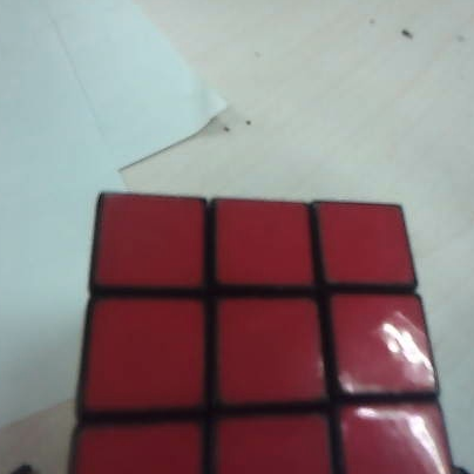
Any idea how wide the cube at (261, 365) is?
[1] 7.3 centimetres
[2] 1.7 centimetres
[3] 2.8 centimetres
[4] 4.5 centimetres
[2] 1.7 centimetres

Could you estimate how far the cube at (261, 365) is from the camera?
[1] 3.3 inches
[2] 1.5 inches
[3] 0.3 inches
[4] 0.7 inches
[1] 3.3 inches

